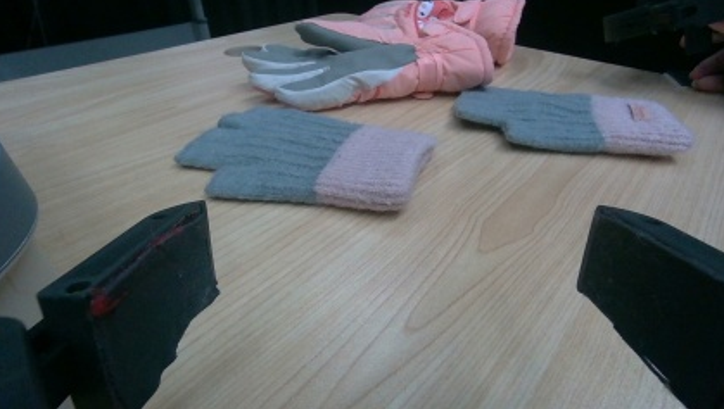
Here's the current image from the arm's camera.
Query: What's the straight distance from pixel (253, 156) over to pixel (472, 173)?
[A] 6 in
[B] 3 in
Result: [A]
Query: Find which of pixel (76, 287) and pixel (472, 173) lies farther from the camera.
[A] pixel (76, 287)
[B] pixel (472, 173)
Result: [B]
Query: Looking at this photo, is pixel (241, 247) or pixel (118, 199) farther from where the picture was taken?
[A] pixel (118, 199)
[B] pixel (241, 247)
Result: [A]
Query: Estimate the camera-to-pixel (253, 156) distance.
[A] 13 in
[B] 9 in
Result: [B]
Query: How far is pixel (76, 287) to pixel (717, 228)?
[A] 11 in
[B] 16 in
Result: [A]
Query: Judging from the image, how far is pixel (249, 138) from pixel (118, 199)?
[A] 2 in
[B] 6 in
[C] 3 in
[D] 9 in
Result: [C]
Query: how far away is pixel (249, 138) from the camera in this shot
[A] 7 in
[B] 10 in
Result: [B]
